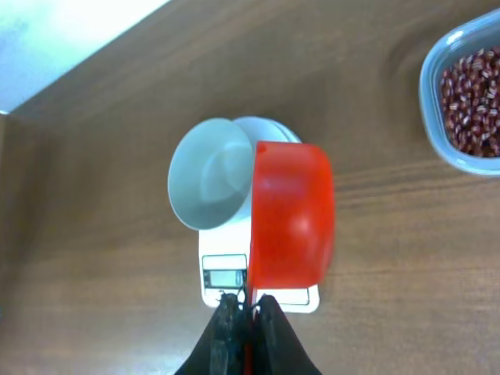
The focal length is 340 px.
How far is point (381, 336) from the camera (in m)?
0.32
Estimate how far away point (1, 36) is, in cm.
66.1
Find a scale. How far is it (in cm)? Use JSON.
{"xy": [226, 240], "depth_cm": 40.4}
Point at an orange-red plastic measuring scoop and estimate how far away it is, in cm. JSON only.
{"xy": [289, 267], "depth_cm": 9.3}
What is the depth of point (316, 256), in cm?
9.4
